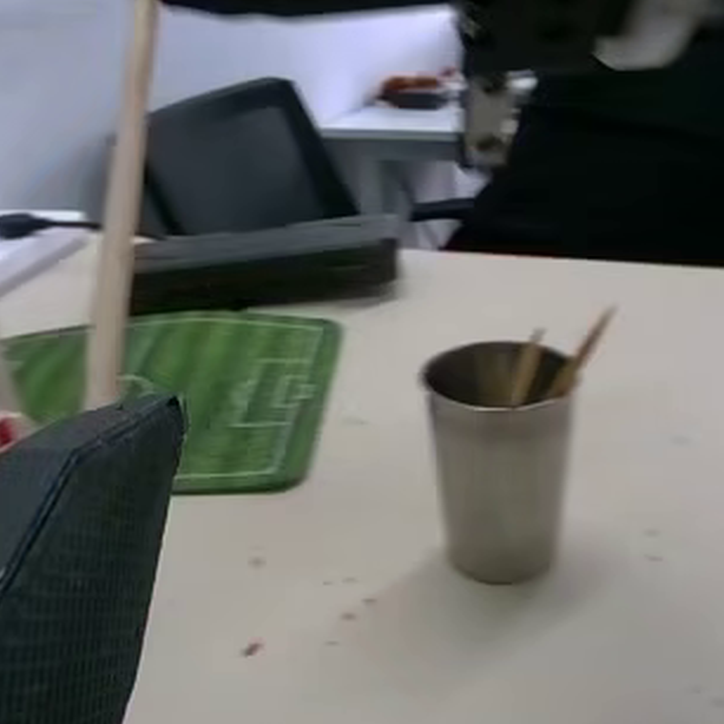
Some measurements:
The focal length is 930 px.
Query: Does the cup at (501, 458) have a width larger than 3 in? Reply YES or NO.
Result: NO
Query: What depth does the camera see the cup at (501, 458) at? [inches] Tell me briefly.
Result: The estimated depth of the cup at (501, 458) from the camera is 13.9 in.
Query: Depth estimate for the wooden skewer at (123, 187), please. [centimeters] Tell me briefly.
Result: The camera is separated from the wooden skewer at (123, 187) by 18.6 cm.
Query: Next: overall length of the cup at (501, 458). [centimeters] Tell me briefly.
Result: The overall length of the cup at (501, 458) works out to 9.9 cm.
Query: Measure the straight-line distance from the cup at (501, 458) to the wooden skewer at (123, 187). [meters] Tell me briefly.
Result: The straight-line distance between the cup at (501, 458) and the wooden skewer at (123, 187) is 0.202 m.
